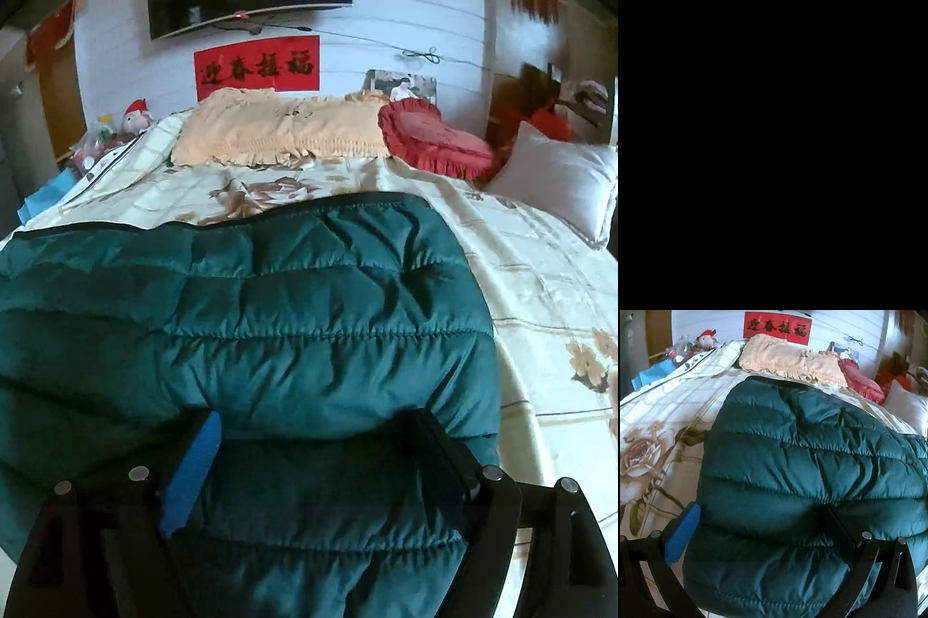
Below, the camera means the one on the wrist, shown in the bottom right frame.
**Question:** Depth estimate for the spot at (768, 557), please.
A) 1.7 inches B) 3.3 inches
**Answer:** B

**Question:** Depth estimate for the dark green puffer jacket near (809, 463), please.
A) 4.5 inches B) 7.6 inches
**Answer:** A

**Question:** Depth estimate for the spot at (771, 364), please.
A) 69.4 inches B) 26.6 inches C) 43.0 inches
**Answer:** B

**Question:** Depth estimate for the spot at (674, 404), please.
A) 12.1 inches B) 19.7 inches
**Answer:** A

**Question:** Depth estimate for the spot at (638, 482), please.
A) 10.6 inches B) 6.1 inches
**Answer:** B

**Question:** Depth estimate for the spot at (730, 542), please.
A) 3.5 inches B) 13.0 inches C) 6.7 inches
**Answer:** A

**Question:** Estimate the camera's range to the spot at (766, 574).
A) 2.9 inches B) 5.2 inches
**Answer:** A

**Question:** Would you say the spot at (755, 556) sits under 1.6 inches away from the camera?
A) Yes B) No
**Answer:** B

